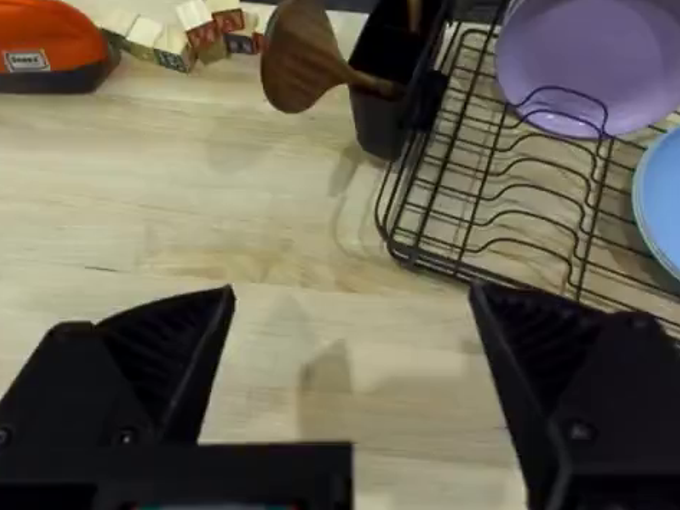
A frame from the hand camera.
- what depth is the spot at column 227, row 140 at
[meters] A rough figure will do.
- Roughly 0.53 meters.
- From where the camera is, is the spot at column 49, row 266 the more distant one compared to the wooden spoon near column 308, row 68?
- Yes.
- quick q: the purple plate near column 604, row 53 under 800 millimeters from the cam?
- Yes.
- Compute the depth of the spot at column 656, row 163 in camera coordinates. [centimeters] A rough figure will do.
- Roughly 48 centimeters.
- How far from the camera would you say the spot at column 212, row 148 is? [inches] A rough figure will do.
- Roughly 21 inches.
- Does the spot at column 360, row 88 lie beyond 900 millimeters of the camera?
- No.
